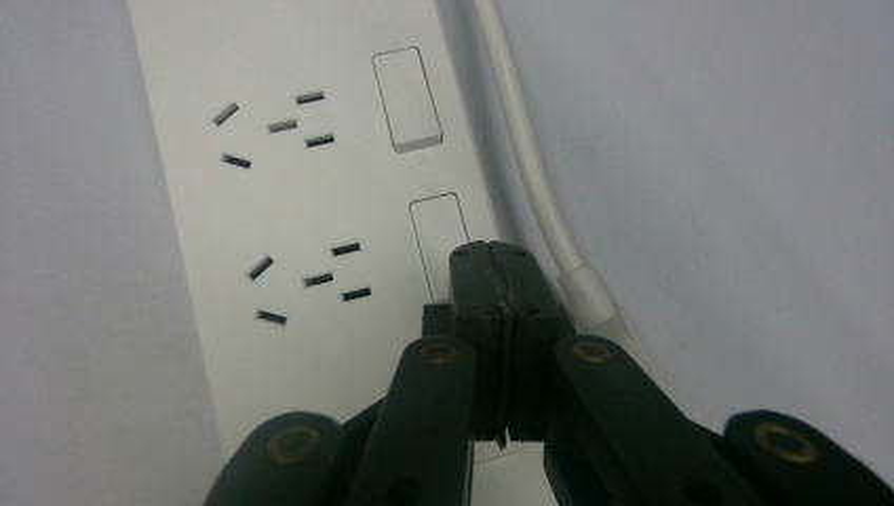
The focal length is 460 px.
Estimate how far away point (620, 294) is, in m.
0.15
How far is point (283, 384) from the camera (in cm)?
12.0
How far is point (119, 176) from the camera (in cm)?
14.5
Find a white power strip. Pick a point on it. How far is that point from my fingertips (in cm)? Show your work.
Where the fingertips would meet: at (482, 279), depth ≈ 11.2 cm
White power strip: at (327, 188), depth ≈ 12.5 cm
Forward = object depth - fingertip depth = 12.5 - 11.2 = 1.3 cm
Right of the fingertips ≈ -4.1 cm
Down from the fingertips ≈ -2.4 cm
Distance = √(forward² + right² + down²) = √(1.3² + (-4.1)² + (-2.4)²) = 4.9 cm
